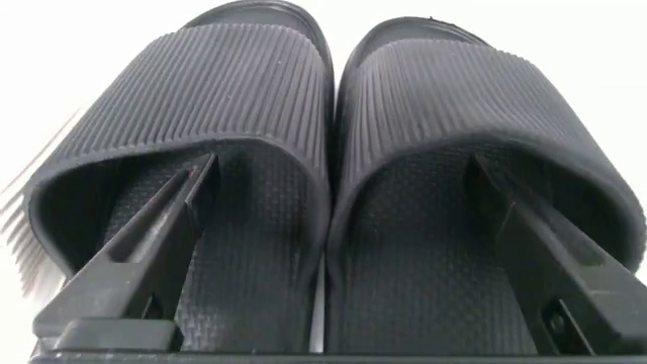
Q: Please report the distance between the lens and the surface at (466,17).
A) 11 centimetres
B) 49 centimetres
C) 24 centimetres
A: C)
